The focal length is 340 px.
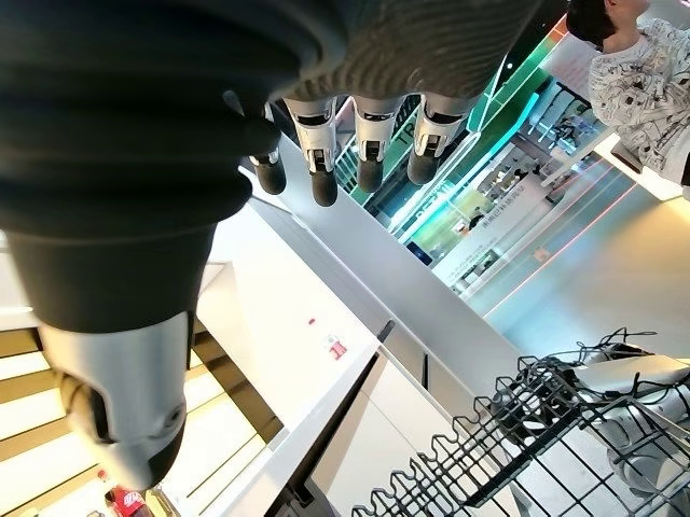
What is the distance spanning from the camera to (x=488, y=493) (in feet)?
1.175

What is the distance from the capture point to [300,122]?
5.70 inches

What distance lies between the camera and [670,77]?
862mm

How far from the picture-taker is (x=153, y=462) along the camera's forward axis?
0.076 metres

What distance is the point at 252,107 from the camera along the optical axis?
2.42 inches

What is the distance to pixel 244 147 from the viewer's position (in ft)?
0.205

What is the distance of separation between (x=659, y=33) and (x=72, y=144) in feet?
4.469

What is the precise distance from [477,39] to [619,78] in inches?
48.24

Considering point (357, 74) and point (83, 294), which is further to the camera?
point (357, 74)

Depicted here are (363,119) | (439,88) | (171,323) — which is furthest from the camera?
(363,119)

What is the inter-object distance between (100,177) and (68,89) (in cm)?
1.1

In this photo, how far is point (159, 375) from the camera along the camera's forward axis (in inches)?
2.70

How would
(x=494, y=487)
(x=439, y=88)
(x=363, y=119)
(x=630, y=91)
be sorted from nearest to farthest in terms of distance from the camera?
1. (x=439, y=88)
2. (x=363, y=119)
3. (x=494, y=487)
4. (x=630, y=91)

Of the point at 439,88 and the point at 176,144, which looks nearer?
the point at 176,144

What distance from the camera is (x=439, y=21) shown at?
71 millimetres

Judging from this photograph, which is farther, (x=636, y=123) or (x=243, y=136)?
(x=636, y=123)

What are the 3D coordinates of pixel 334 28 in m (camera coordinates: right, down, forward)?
(0.001, -0.044, 0.061)

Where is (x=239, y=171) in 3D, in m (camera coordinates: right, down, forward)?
(-0.018, -0.021, 0.068)

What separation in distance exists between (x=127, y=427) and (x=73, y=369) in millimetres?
16

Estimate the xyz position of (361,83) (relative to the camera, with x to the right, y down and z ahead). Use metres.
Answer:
(0.009, -0.050, 0.089)

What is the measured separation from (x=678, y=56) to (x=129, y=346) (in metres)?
1.359

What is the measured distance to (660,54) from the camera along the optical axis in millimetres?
865
